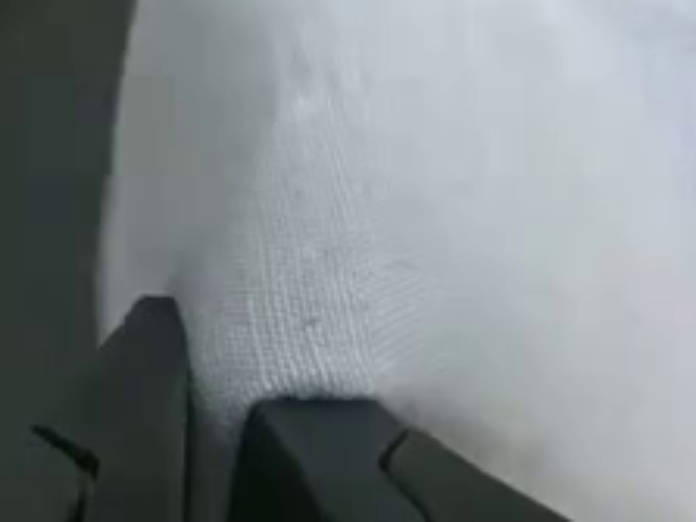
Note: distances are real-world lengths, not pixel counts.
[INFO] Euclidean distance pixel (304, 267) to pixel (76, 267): 0.156 metres
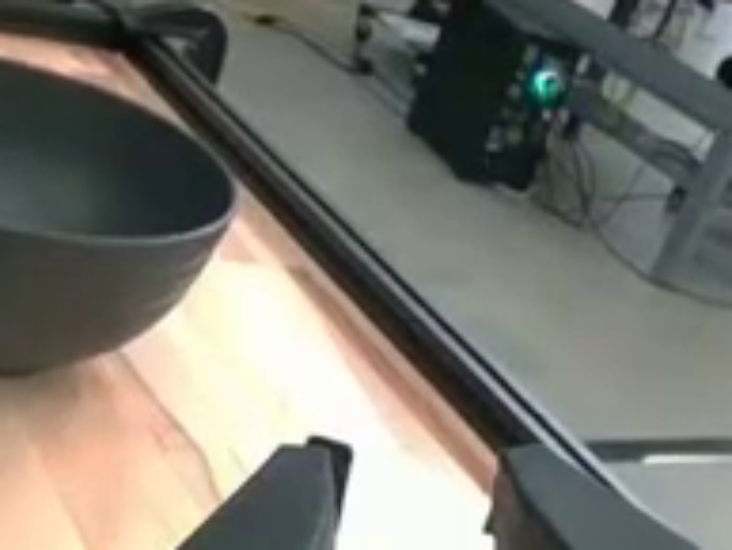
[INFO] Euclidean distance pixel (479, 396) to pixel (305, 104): 3.156 metres
